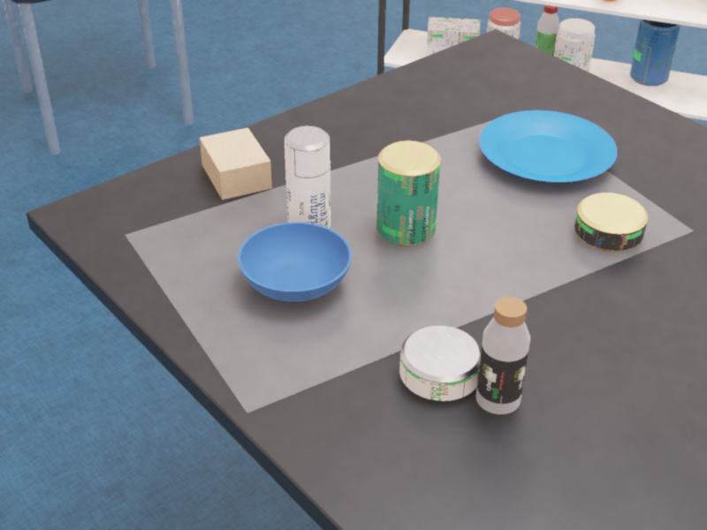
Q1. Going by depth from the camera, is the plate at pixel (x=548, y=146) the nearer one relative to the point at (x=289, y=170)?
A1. No

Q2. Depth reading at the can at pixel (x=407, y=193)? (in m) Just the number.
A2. 1.17

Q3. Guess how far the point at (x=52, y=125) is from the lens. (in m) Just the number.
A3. 2.66

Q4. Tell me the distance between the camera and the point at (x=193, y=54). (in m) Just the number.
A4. 3.19

